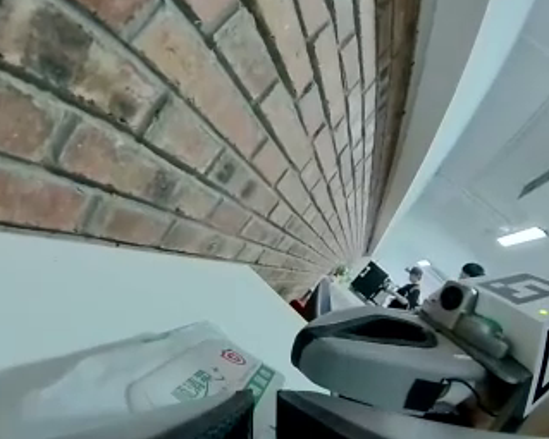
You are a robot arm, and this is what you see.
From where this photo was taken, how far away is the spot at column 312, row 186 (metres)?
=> 0.677 m.
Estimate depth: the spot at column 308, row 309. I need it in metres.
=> 0.987 m.
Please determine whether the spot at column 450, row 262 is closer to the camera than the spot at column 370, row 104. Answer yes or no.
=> No.
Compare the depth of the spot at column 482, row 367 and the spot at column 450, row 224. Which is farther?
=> The spot at column 450, row 224.
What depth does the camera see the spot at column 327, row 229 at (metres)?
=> 1.123 m.
